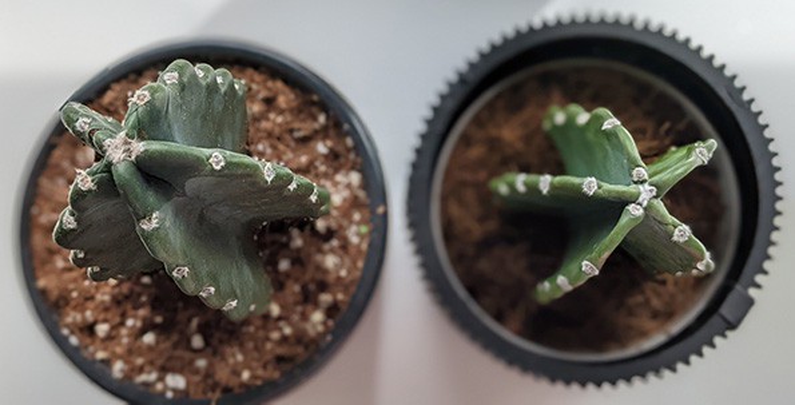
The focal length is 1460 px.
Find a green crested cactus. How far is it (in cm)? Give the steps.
Position in the image: (179, 191)
Opposite edges: (67, 103), (270, 285)
Size in pixels = sqrt((270 - 67)^2 + (285 - 103)^2) = 273 px
Physical size ≈ 5.4 cm
Distance from the camera = focal length * physical size / size in pixels = 1460 * 5.4 / 273 = 28.9 cm
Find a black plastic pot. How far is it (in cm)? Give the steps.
Position in the image: (664, 71)
Opposite edges: (410, 221), (771, 162)
Size in pixels = sqrt((771 - 410)^2 + (221 - 162)^2) = 366 px
Physical size ≈ 8.6 cm
Distance from the camera = focal length * physical size / size in pixels = 1460 * 8.6 / 366 = 34.3 cm
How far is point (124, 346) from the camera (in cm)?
34.9
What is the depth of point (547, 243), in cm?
36.5
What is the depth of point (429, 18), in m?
0.379
